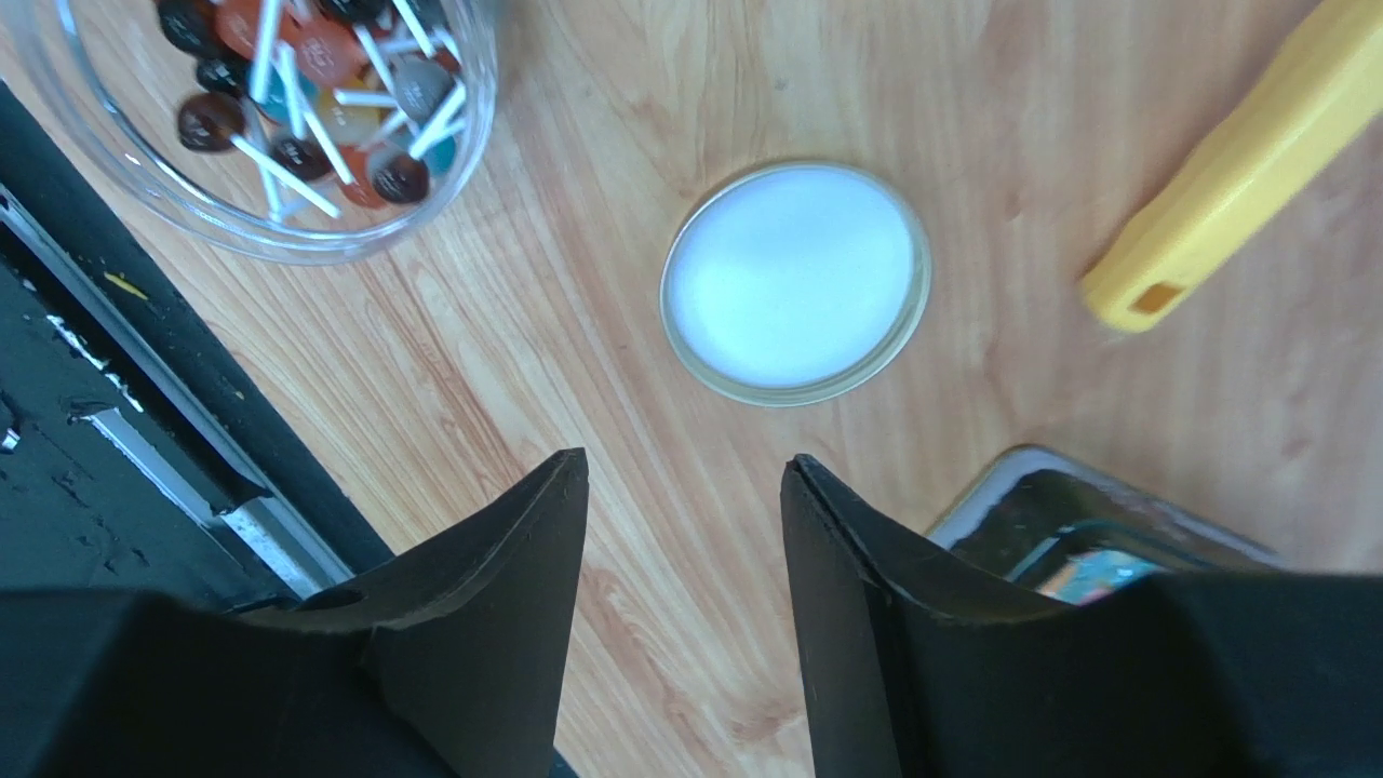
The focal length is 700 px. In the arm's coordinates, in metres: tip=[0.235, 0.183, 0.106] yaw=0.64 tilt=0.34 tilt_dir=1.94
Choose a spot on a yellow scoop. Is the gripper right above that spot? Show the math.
Yellow scoop: at (1313, 104)
Where the gripper would land: (656, 292)
Gap right in the image ≈ 0.165 m
Gap up in the image ≈ 0.061 m
Image right, in the arm's axes = (cos(yaw), sin(yaw)) = (cos(0.64), sin(0.64)) = (0.802, 0.597)
Image up, in the arm's axes = (-sin(yaw), cos(yaw)) = (-0.597, 0.802)
Move = gap right × image right + gap up × image up = 0.165 × (0.802, 0.597) + 0.061 × (-0.597, 0.802) = (0.096, 0.147) m
Goal = tip + move = (0.235, 0.183) + (0.096, 0.147) = (0.331, 0.330) m
Distance to move = √(0.096² + 0.147²) = 0.176 m
Lined up (within 0.02 m)? 0.176 ≥ 0.02, so no
